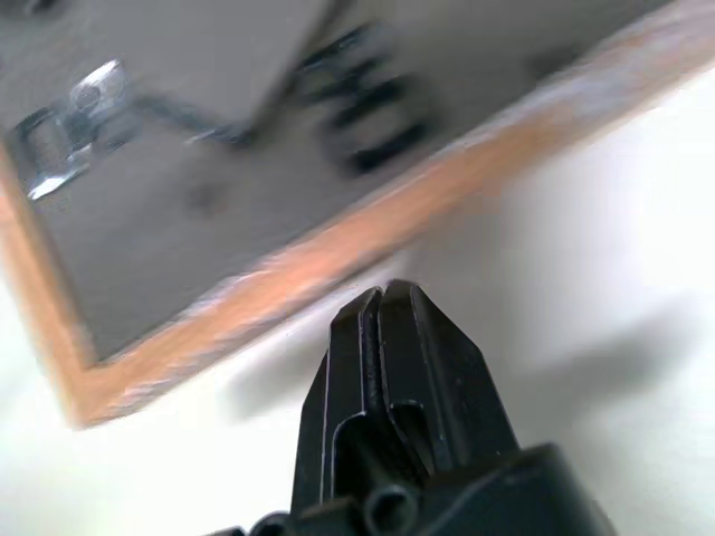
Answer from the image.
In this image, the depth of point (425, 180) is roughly 94 mm.
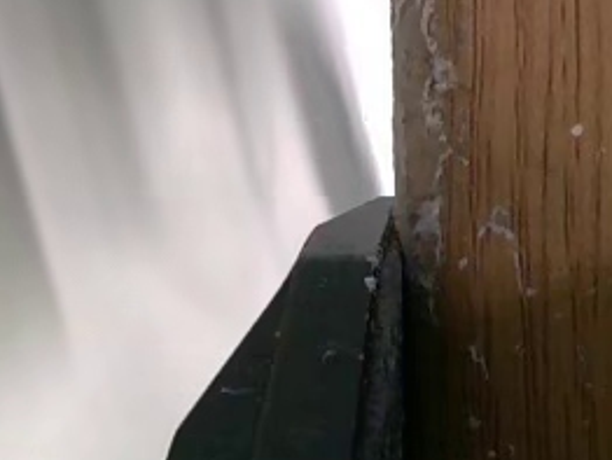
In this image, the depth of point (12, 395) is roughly 166 mm.
